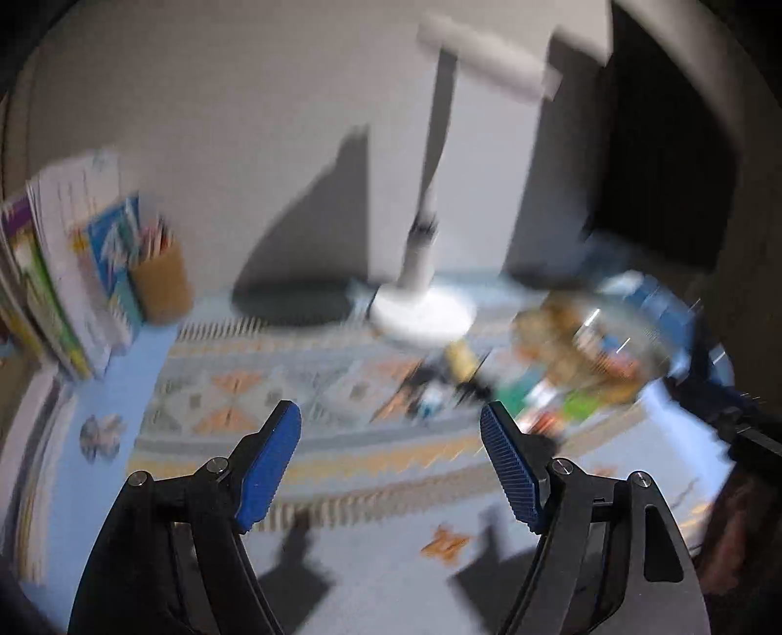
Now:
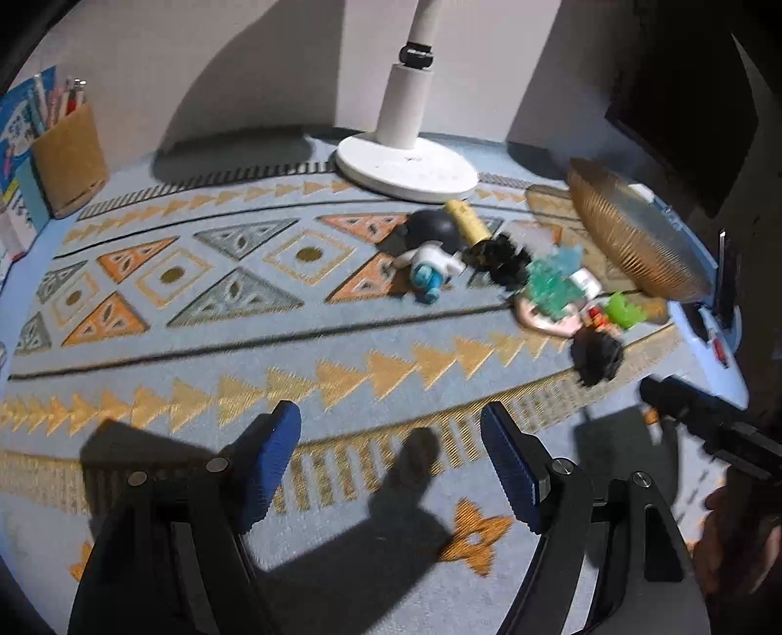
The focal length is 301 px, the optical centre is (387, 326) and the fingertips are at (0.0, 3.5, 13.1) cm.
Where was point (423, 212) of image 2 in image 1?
[431, 358]
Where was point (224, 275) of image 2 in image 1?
[307, 401]
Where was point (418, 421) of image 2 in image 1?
[415, 483]
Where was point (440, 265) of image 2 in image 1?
[440, 392]
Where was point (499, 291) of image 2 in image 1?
[478, 407]
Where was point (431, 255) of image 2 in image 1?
[435, 386]
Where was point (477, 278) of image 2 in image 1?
[464, 400]
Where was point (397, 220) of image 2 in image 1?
[415, 363]
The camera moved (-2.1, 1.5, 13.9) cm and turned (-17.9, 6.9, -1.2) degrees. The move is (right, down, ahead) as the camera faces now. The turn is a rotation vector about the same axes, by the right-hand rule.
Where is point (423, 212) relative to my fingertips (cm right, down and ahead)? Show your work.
In image 1: (431, 358)
Lens distortion: too large to triangulate
Estimated depth ≈ 19.3 cm
Right of the camera ≈ 2.4 cm
Down from the camera ≈ -7.7 cm
Offset = (right, down, depth) - fingertips = (2.4, -7.7, 19.3) - (0.0, 3.5, 13.1) = (2.4, -11.2, 6.2) cm
If I closed now, would that point be between the fingertips? no
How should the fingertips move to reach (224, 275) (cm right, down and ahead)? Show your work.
In image 1: (307, 401)
Lens distortion: too large to triangulate
Estimated depth ≈ 17.1 cm
Right of the camera ≈ -10.5 cm
Down from the camera ≈ -3.2 cm
Offset = (right, down, depth) - fingertips = (-10.5, -3.2, 17.1) - (0.0, 3.5, 13.1) = (-10.5, -6.7, 4.0) cm
If I closed now, would that point be between the fingertips? no
